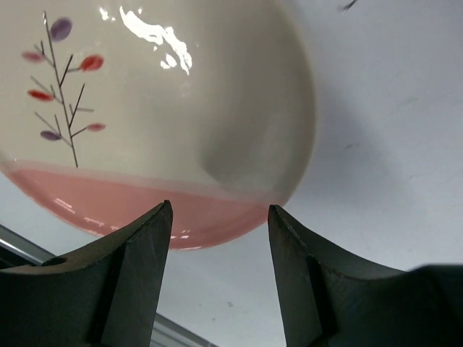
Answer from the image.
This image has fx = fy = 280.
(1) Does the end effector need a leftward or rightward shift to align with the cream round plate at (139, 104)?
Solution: Left
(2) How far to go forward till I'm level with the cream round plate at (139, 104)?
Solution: Around 0.06 meters
